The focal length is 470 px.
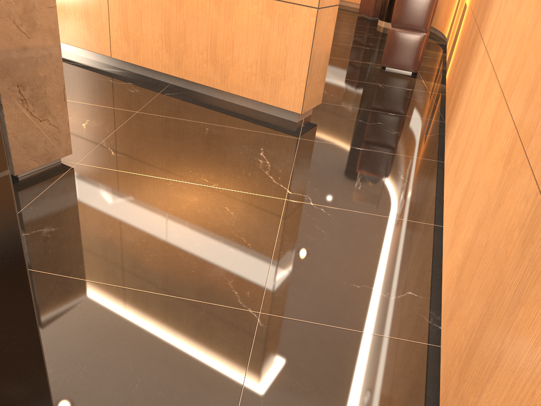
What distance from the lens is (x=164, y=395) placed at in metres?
1.61

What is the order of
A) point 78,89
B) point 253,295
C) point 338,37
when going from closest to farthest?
point 253,295 < point 78,89 < point 338,37

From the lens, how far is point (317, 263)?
2350 mm

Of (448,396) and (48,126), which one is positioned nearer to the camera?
(448,396)

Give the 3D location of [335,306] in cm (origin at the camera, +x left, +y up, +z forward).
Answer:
(-29, -46, 209)

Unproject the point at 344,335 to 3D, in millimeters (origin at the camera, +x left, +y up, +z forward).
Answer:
(-308, -552, 1947)

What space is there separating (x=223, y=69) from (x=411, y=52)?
2.86 meters

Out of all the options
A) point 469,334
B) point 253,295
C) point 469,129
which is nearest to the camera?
point 469,334

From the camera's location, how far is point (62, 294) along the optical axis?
1.96 m

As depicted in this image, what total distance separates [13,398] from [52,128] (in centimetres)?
192

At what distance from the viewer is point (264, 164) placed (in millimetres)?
3245

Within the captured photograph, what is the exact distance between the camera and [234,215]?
8.67 feet

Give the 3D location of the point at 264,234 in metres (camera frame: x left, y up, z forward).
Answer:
(0.03, -0.17, 2.52)

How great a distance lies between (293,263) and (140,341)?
84 cm

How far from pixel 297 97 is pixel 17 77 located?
6.92 ft

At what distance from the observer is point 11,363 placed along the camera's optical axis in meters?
1.14

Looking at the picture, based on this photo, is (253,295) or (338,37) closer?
(253,295)

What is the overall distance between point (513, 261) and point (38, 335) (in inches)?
48.5

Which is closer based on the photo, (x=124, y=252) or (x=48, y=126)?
(x=124, y=252)

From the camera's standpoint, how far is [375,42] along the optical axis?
7577 mm

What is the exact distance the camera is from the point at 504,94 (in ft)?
6.30

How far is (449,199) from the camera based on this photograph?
264 centimetres

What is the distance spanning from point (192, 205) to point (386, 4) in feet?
25.2
